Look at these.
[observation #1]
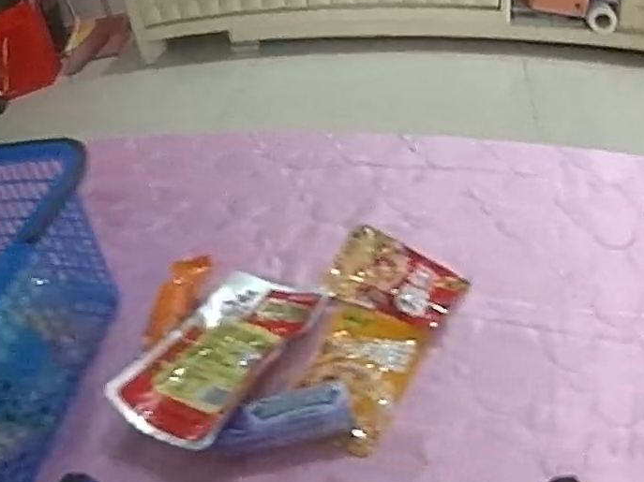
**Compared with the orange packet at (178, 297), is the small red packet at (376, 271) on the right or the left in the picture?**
right

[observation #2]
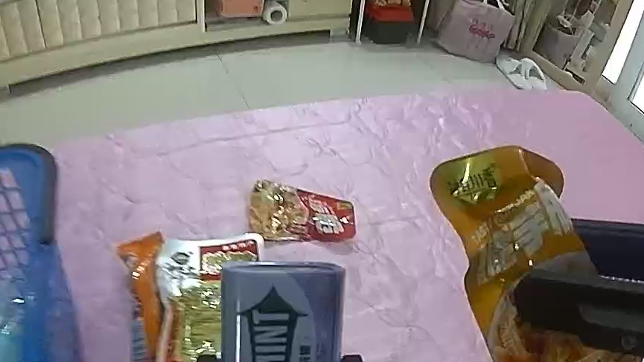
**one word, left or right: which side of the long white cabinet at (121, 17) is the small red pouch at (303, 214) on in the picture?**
right

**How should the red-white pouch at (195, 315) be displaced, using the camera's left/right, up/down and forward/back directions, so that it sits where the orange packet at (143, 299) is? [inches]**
left 1.5, up 0.4 and forward 0.1

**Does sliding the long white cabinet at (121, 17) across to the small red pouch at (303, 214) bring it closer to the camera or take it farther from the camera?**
closer

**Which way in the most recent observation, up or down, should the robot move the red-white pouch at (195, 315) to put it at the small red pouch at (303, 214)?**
up

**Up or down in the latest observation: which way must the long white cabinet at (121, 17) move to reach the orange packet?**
down

